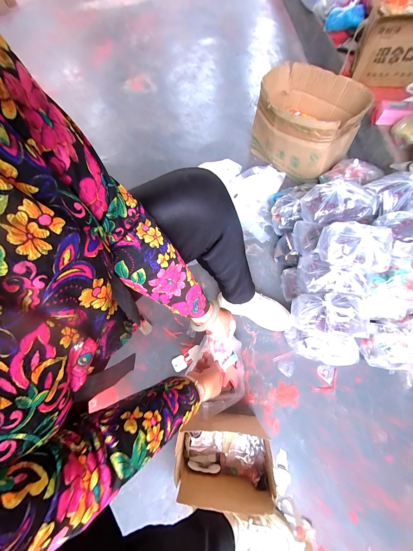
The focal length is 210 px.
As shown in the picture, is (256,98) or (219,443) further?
(256,98)

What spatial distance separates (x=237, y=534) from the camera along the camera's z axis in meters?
0.440

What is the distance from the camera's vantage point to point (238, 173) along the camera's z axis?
0.962 meters

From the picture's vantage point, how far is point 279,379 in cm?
62.6

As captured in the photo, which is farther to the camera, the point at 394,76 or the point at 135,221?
the point at 394,76

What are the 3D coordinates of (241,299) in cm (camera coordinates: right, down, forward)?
(10.0, 6.7, 59.8)

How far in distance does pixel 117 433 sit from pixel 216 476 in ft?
1.191

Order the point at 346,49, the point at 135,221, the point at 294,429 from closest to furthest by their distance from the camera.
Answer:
the point at 135,221
the point at 294,429
the point at 346,49

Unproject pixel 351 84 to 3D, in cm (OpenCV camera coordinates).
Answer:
(50.9, -66.9, 73.6)

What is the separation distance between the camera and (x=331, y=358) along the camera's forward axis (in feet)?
1.918

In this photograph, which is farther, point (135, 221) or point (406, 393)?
point (406, 393)

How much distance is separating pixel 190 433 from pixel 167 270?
0.413m

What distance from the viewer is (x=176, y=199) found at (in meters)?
0.347

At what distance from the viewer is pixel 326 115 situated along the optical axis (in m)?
0.839

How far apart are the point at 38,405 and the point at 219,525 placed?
1.628ft

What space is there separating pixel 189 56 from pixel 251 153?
119.4 centimetres

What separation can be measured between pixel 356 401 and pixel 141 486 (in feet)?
2.054

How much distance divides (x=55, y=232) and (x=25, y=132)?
0.071m

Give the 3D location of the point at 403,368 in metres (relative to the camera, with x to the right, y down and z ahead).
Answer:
(0.523, 0.245, 0.557)

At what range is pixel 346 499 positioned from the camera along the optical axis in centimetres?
51.8

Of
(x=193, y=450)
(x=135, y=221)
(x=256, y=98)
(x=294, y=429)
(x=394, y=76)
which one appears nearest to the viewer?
(x=135, y=221)

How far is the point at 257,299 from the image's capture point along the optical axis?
646 millimetres

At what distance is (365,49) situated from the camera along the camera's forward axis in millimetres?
750
